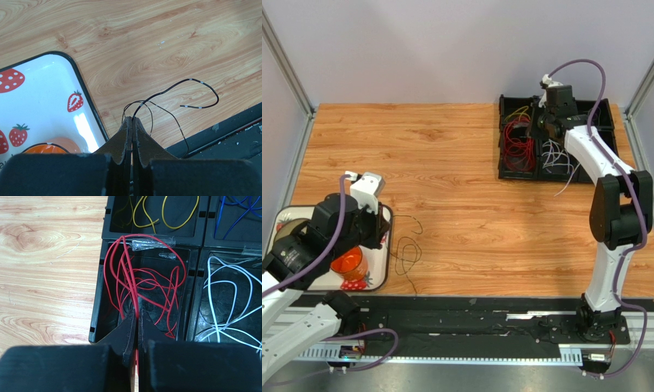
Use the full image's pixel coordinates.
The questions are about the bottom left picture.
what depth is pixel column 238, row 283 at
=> 10 in
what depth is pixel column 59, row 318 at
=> 13 in
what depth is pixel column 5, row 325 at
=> 15 in
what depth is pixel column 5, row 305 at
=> 15 in
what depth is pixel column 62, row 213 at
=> 13 in
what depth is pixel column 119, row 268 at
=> 10 in
